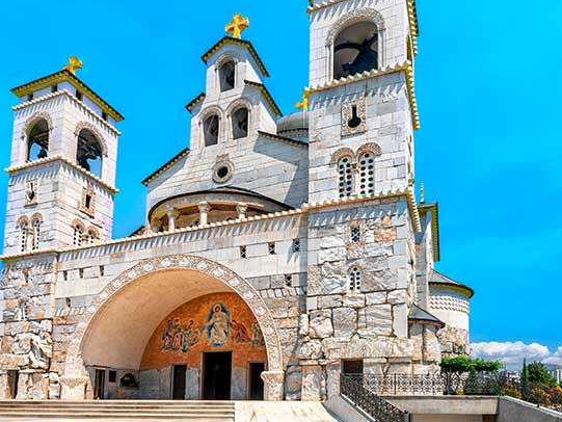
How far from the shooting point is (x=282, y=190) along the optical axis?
80.4 feet

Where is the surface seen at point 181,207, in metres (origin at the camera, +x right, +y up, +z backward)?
(-3.81, 0.14, -24.21)

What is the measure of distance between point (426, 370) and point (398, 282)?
2591 mm

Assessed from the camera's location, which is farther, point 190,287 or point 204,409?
point 190,287

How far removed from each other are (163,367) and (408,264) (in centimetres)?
1146

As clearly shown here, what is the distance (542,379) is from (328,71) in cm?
4391

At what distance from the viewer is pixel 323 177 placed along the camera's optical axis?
2089 centimetres

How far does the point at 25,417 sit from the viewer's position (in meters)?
16.4

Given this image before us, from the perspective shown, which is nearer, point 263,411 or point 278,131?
point 263,411

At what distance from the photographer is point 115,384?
81.4ft

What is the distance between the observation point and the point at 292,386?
1936cm

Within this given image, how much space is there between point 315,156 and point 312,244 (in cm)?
309

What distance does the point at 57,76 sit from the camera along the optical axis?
27277 millimetres

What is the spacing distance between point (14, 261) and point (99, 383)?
6368 millimetres

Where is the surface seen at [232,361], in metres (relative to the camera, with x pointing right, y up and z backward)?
(-1.81, -5.53, -23.57)

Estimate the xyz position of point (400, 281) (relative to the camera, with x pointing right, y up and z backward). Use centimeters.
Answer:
(343, -201, -1853)

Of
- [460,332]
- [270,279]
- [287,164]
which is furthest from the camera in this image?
[460,332]

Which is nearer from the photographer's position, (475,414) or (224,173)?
(475,414)

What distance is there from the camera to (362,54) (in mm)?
24477

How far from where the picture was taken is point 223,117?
87.4 ft

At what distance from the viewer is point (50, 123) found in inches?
1065

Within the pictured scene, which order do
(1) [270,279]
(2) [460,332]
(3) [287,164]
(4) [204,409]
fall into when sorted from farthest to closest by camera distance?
(2) [460,332] > (3) [287,164] > (1) [270,279] > (4) [204,409]

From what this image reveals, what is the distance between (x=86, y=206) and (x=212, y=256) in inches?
346
